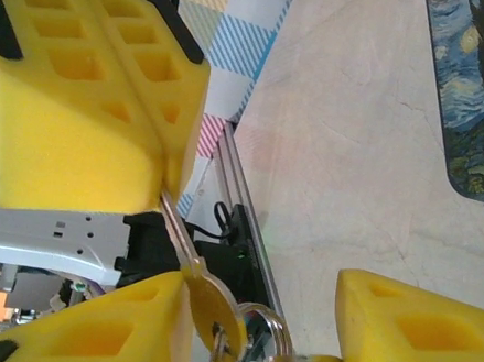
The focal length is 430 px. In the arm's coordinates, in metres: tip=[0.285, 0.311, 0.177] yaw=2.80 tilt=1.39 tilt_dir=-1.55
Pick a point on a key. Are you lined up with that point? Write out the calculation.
Key: at (213, 304)
Going straight down, the gripper lands at: (263, 292)
Gap right in the picture ≈ -0.001 m
Gap up in the picture ≈ -0.004 m
Picture right, in the arm's axes = (cos(yaw), sin(yaw)) = (cos(2.80), sin(2.80)) = (-0.942, 0.335)
Picture up, in the arm's axes = (-sin(yaw), cos(yaw)) = (-0.335, -0.942)
Move = gap right · picture right + gap up · picture up = -0.001 · (-0.942, 0.335) + (-0.004) · (-0.335, -0.942) = (0.002, 0.003) m
Target = tip + move = (0.285, 0.311) + (0.002, 0.003) = (0.287, 0.314) m
Length of the move = √(0.002² + 0.003²) = 0.004 m
Lined up (within 0.02 m)? 0.004 < 0.02, so yes
